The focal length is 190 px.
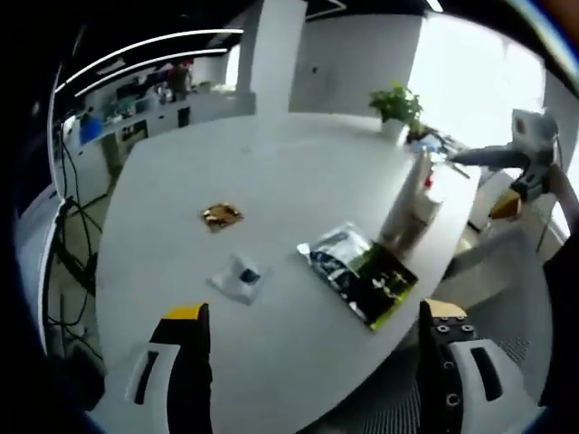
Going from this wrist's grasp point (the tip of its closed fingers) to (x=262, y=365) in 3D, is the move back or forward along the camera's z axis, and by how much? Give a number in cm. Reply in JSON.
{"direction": "forward", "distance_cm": 2.9}

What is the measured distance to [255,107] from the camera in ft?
3.40

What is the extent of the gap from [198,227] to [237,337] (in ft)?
0.63

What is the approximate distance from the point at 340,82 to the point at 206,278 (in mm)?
2979

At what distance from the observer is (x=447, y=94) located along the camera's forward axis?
4.503ft

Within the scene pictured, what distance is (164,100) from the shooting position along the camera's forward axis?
2096mm

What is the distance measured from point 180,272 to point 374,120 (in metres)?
1.72

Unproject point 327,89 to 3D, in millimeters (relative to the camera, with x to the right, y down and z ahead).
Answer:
(288, -2026, 2414)

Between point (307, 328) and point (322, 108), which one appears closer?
point (307, 328)

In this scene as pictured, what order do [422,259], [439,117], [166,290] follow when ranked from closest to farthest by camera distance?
1. [166,290]
2. [422,259]
3. [439,117]

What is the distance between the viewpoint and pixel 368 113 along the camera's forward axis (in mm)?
2222

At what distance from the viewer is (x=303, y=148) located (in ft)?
1.96

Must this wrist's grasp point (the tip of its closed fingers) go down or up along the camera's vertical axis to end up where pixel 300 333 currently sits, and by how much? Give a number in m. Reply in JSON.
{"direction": "down", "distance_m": 0.071}

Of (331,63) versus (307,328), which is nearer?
(307,328)

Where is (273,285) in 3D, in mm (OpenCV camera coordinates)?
(-43, 78, 231)

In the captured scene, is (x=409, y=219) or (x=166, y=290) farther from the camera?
(x=409, y=219)

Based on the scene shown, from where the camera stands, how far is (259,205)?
34.6 centimetres

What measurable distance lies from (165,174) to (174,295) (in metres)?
0.37

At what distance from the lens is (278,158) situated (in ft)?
1.69

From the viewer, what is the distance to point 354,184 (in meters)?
0.45

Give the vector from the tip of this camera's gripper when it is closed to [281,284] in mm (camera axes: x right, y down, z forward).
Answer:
(-31, 27, 109)

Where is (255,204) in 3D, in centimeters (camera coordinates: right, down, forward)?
(-9.7, -3.4, 34.6)

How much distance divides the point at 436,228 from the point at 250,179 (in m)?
0.44

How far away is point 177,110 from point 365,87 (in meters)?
2.34

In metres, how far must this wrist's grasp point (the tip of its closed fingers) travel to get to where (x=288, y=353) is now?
0.10

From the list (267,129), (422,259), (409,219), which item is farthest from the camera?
(267,129)

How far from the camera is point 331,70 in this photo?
2185mm
